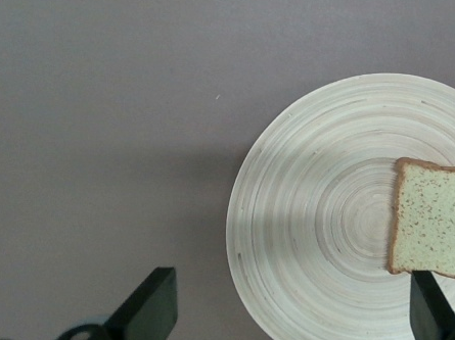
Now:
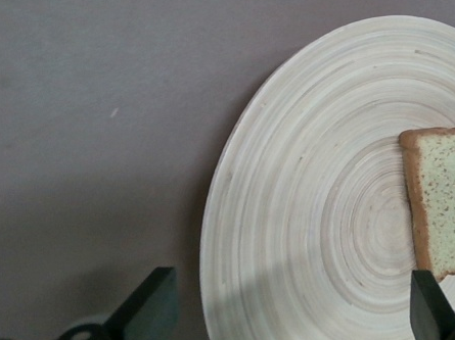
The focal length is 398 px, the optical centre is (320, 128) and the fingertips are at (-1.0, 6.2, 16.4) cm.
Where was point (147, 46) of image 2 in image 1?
[245, 62]
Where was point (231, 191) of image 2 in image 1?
[259, 159]
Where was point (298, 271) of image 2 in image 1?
[294, 222]
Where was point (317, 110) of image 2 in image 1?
[332, 126]
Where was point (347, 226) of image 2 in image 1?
[339, 208]
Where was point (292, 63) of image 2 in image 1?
[316, 93]
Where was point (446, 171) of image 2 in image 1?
[422, 195]
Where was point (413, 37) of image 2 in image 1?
[421, 91]
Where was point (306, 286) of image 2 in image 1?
[297, 234]
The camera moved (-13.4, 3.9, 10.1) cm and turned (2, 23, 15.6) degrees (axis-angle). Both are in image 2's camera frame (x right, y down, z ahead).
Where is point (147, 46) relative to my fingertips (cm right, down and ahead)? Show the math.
Same point in image 1: (245, 62)
Lens distortion: small
With the camera's turn undone = (245, 62) rotated by (-2, -23, -15.6) degrees = (40, 116)
Parallax in x = 40 - 147 = -107 px
Pixels from centre = 40 - 320 = -280 px
Depth = (focal length * move right - pixels from centre * move ahead) / parallax = (398 * (-13.4) - (-280) * 10.1) / (-107) = (-5333.2 - (-2828)) / (-107) = -2505.2 / (-107) = 23.4 cm
Right of the camera = (x - centre x) * depth / focal length = (147 - 320) * 23.4 / 398 = -10.2 cm
Down from the camera = (y - centre y) * depth / focal length = (46 - 128) * 23.4 / 398 = -4.8 cm
From the fingertips = (right, down, depth) - fingertips = (-10.2, -4.8, 23.4) - (-1.0, 6.2, 16.4) = (-9.2, -11.0, 7.0) cm
Between the fingers? no
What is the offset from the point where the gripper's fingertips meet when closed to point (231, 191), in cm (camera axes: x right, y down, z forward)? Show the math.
Same point in image 1: (259, 159)
Lens distortion: small
With the camera's turn undone = (259, 159) rotated by (-2, -23, -15.6) degrees = (91, 221)
Parallax in x = 91 - 231 = -140 px
Pixels from centre = 91 - 320 = -229 px
Depth = (focal length * move right - pixels from centre * move ahead) / parallax = (398 * (-13.4) - (-229) * 10.1) / (-140) = (-5333.2 - (-2312.9)) / (-140) = -3020.3 / (-140) = 21.6 cm
Right of the camera = (x - centre x) * depth / focal length = (231 - 320) * 21.6 / 398 = -4.8 cm
Down from the camera = (y - centre y) * depth / focal length = (191 - 128) * 21.6 / 398 = 3.4 cm
From the fingertips = (right, down, depth) - fingertips = (-4.8, 3.4, 21.6) - (-1.0, 6.2, 16.4) = (-3.8, -2.8, 5.2) cm
Between the fingers? no
